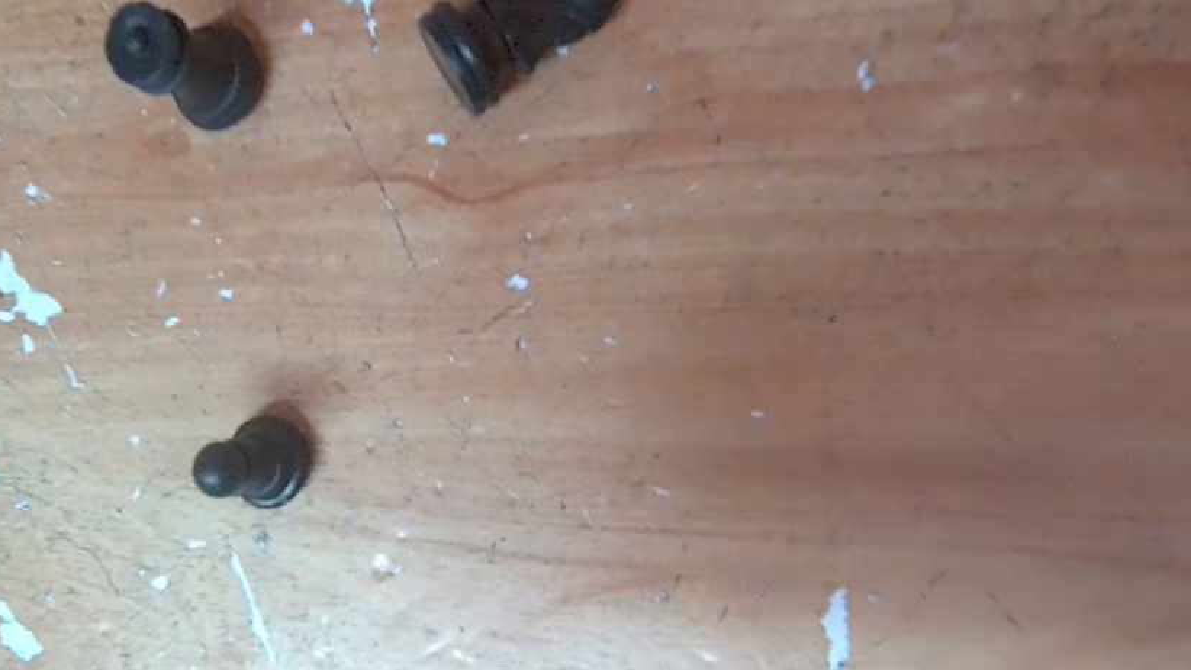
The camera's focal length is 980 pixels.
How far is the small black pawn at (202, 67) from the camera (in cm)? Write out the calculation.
Physical span ≈ 2.8 cm
Edges: (114, 13), (259, 102)
Span in pixels = sqrt((259 - 114)^2 + (102 - 13)^2) = 170 px
Distance = focal length * physical span / span in pixels = 980 * 2.8 / 170 = 16.1 cm
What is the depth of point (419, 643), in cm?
17.9
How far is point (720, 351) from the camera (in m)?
0.161
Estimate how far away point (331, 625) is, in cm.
18.4
